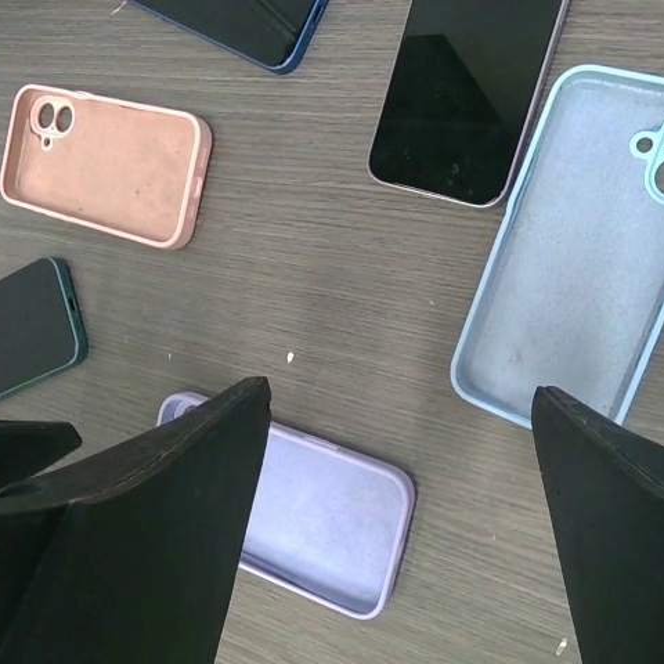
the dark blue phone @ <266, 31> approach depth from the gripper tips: 0.216 m
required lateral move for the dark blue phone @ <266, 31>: Left
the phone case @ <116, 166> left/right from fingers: Left 0.172 m
